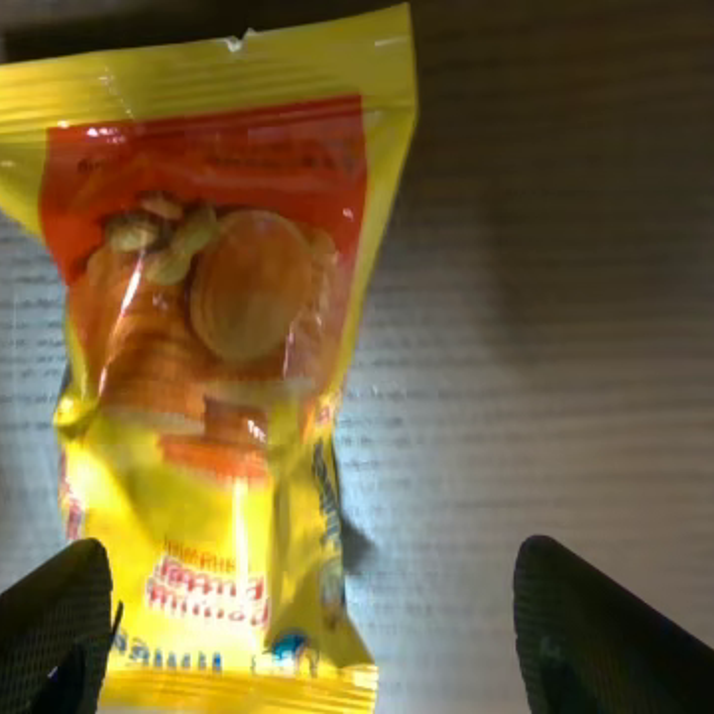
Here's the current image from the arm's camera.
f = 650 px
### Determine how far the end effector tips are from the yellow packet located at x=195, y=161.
2.5 in

